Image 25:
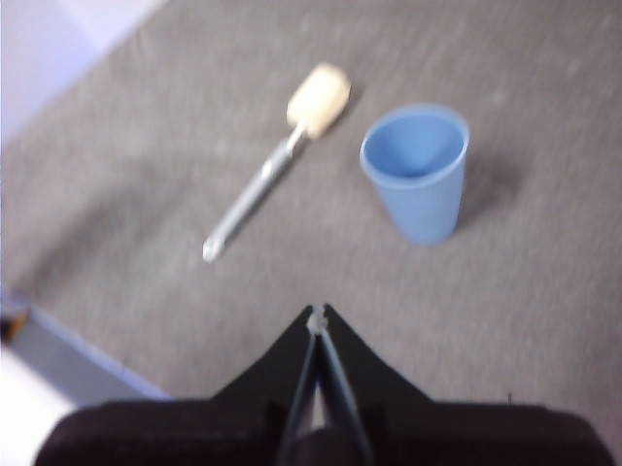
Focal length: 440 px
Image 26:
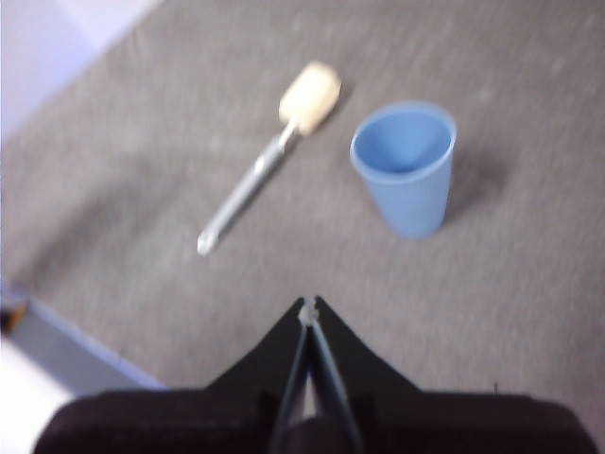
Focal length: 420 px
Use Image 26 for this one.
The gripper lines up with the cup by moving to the right.
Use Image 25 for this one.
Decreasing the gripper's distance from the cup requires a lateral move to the right.
